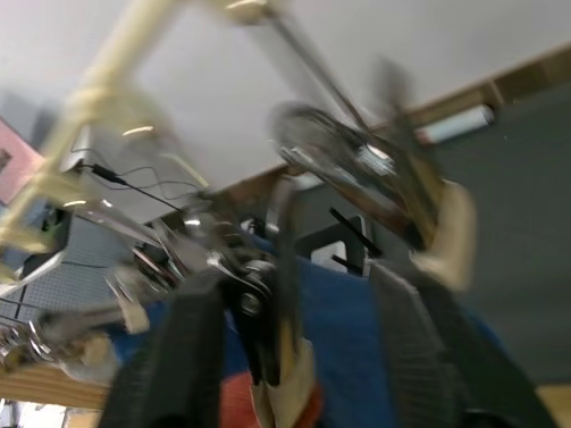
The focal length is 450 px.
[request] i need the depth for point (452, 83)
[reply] approx. 103.8 cm
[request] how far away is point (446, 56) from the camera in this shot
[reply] approx. 97.6 cm
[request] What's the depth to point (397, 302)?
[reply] approx. 8.6 cm
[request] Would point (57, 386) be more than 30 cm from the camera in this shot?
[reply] yes
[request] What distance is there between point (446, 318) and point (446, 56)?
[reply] approx. 102.0 cm
